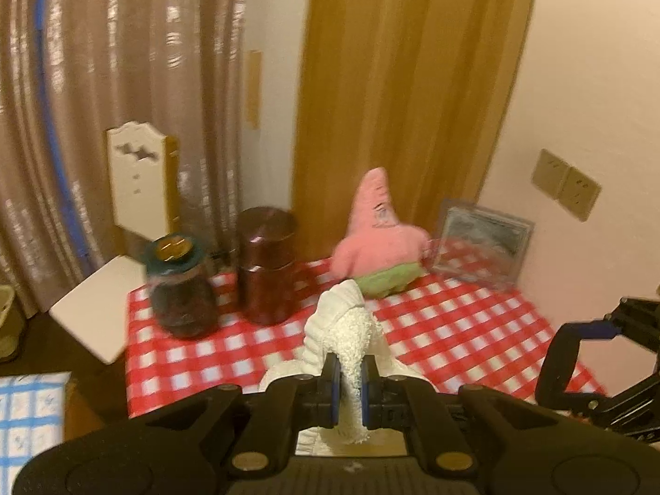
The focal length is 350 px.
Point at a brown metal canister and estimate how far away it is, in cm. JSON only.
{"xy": [267, 230], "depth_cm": 51.8}
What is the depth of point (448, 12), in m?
0.50
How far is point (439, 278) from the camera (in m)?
0.77
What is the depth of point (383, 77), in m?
0.56
